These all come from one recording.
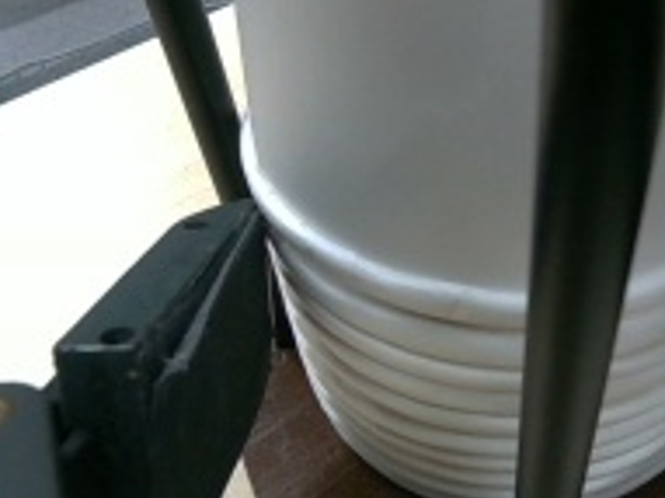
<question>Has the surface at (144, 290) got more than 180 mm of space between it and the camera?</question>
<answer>nope</answer>
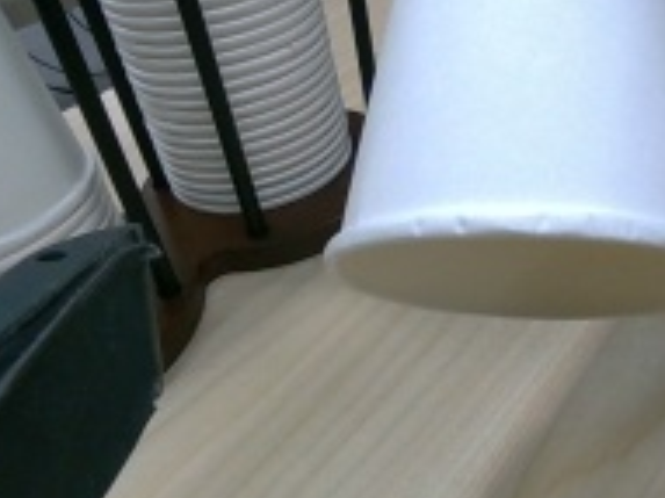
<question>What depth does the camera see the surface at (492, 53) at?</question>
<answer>117 mm</answer>
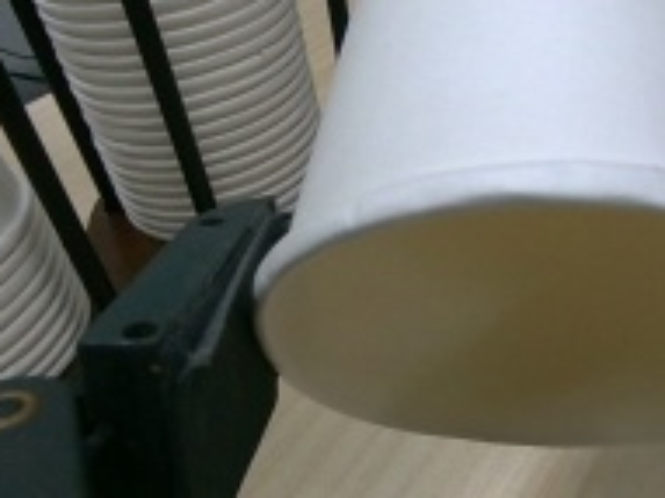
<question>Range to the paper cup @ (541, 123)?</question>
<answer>59 mm</answer>
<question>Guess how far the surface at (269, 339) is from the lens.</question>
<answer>81 mm</answer>
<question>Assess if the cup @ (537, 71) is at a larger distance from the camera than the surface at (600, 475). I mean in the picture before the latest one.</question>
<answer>nope</answer>
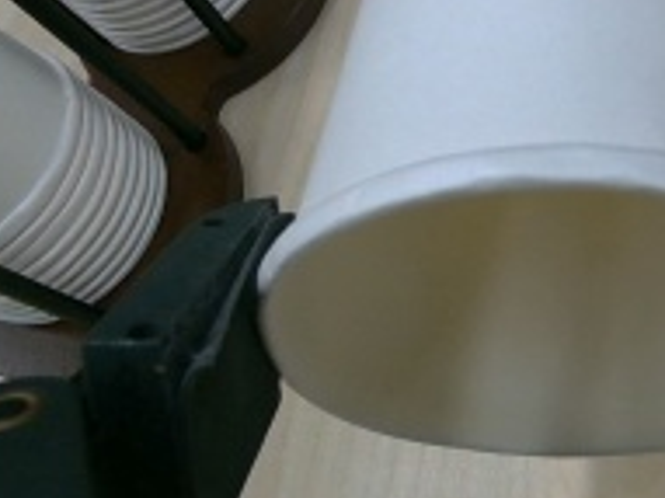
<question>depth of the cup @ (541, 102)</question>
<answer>59 mm</answer>
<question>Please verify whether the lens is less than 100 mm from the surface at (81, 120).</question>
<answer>nope</answer>
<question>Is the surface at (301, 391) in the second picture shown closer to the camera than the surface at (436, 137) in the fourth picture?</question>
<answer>nope</answer>
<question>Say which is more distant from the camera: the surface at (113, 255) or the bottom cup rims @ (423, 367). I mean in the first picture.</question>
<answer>the surface at (113, 255)</answer>
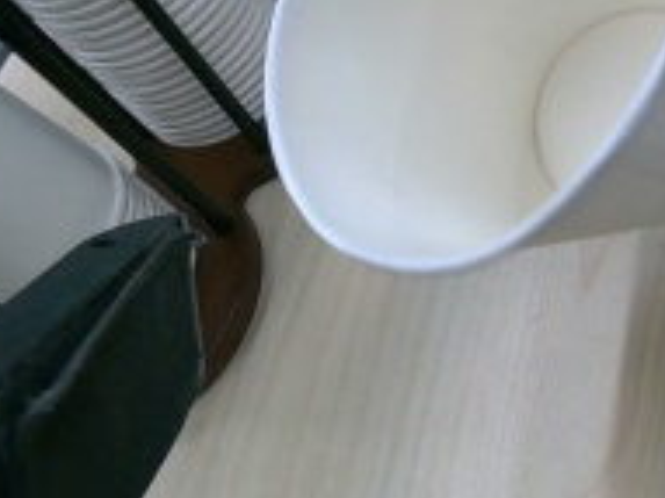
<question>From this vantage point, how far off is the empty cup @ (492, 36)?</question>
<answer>164 mm</answer>
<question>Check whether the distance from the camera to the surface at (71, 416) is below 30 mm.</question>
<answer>nope</answer>
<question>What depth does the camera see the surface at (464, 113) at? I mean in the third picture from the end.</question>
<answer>62 mm</answer>
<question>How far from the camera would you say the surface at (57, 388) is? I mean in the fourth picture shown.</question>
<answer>70 mm</answer>
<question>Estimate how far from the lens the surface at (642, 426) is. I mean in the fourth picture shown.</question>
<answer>83 mm</answer>
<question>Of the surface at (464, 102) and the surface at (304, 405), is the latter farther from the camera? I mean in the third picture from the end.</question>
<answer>yep</answer>
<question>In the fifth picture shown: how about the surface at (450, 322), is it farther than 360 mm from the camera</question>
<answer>nope</answer>
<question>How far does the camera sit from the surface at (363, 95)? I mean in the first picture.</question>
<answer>63 mm</answer>
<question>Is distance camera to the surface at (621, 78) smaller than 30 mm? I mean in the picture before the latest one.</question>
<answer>nope</answer>
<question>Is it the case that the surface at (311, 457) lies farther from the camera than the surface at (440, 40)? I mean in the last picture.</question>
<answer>yep</answer>
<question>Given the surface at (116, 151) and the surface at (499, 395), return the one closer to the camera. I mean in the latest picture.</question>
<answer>the surface at (499, 395)</answer>
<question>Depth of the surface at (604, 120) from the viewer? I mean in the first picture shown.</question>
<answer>34 mm</answer>
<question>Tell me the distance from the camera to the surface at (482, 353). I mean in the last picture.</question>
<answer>238 mm</answer>
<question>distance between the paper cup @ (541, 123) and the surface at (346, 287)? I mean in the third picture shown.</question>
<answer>23 mm</answer>
